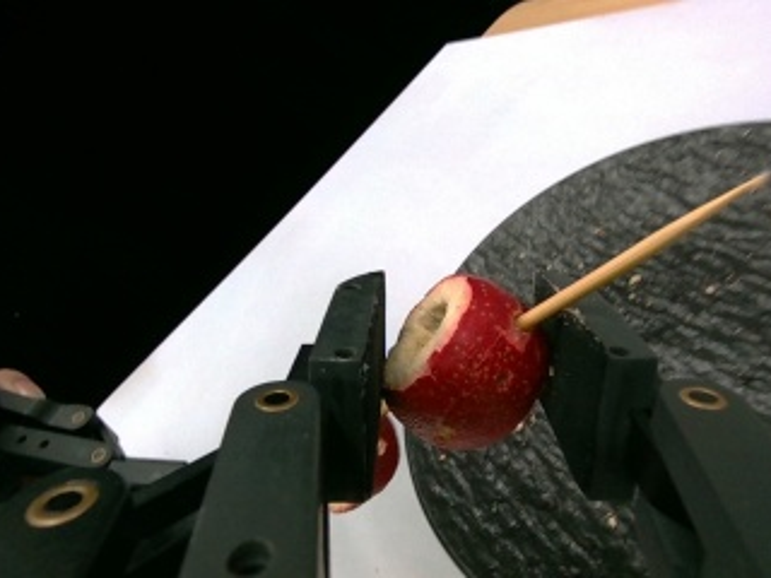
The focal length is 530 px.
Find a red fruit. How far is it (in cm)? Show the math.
Location: (466, 364)
Endpoints: (429, 442), (505, 292)
Span in the image = √((505 - 429)² + (442 - 292)²) = 168 px
True span ≈ 2.9 cm
Depth = focal length · true span / span in the image = 530 · 2.9 / 168 = 9.1 cm
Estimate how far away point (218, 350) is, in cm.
42.3
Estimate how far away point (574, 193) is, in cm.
25.3
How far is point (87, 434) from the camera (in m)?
0.193
